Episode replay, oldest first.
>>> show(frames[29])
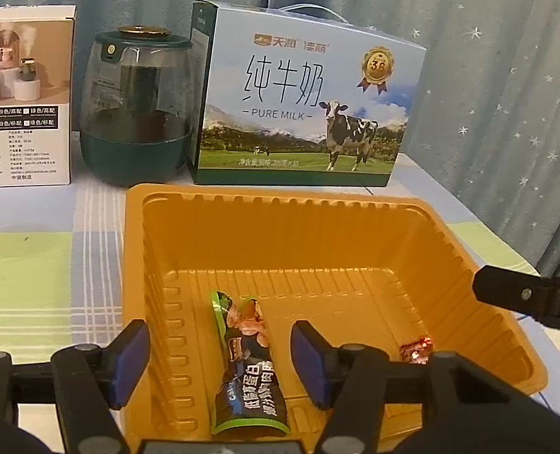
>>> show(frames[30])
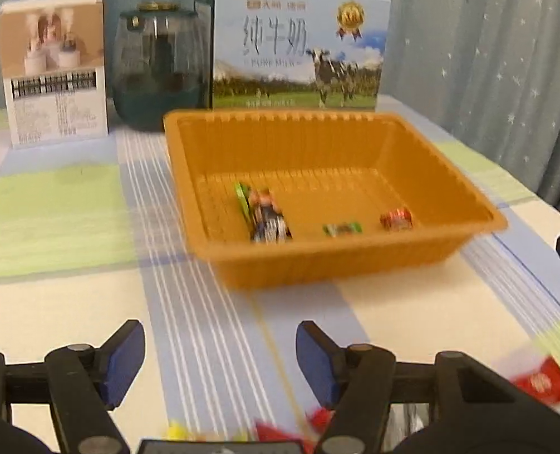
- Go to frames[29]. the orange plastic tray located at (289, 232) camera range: 34.3 cm
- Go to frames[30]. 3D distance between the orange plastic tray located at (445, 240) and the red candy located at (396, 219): 7.4 cm
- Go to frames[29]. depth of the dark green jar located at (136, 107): 37.5 cm
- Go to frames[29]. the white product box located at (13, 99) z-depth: 33.2 cm
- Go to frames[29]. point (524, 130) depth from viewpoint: 96.4 cm
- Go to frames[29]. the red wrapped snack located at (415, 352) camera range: 29.3 cm
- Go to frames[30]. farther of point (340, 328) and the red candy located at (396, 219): the red candy located at (396, 219)
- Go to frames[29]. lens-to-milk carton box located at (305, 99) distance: 45.6 cm
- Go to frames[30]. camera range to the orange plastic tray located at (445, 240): 31.8 cm
